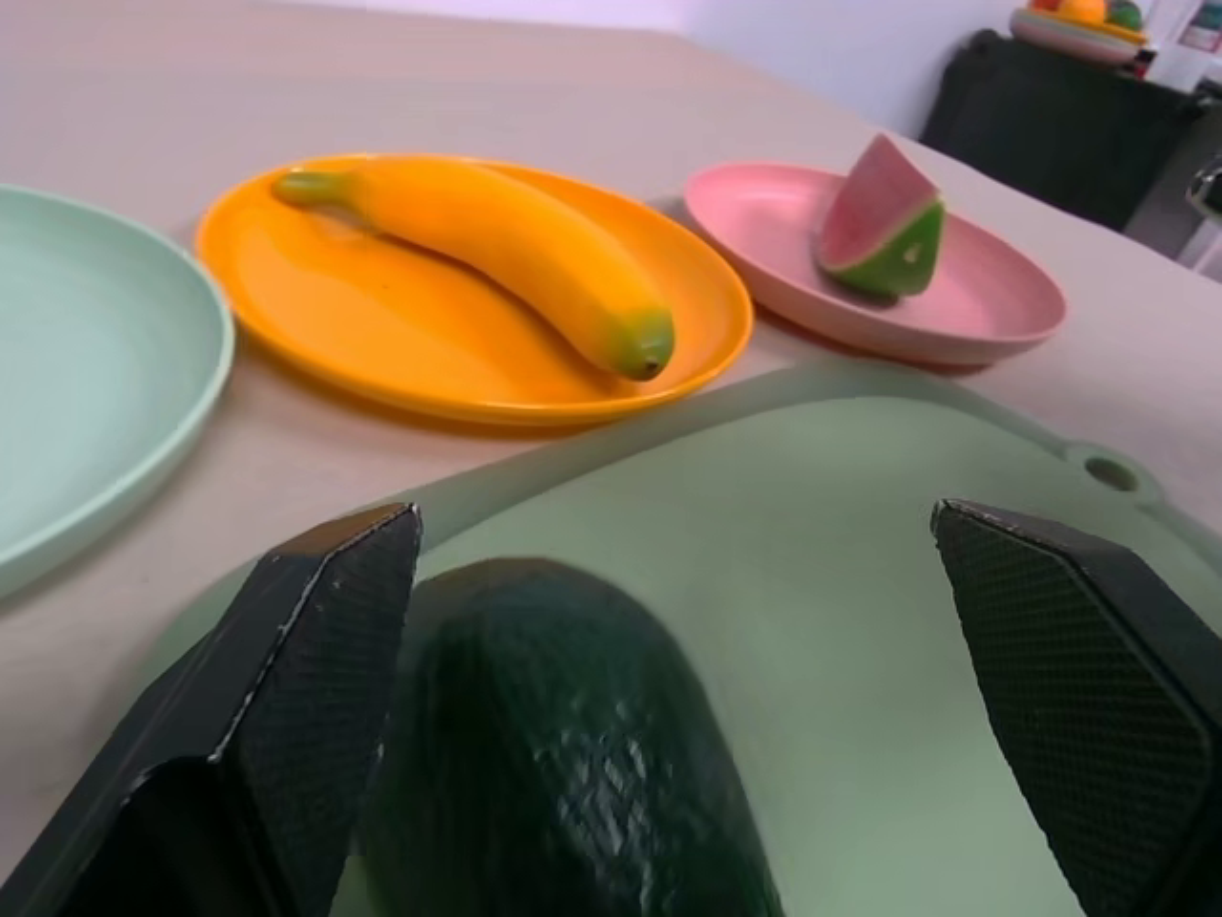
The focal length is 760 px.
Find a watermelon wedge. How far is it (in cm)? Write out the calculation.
Pixel: (881, 237)
Endpoints: (859, 286), (917, 170)
Size in pixels = √((917 − 859)² + (286 − 170)²) = 130 px
Actual size ≈ 5.6 cm
Distance = focal length × actual size ÷ size in pixels = 760 × 5.6 ÷ 130 = 32.7 cm
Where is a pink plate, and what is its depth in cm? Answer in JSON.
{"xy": [990, 306], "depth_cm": 38.9}
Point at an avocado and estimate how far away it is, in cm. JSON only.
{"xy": [558, 782], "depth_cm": 9.4}
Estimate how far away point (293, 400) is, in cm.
22.2
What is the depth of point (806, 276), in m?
0.377
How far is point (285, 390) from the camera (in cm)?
22.4
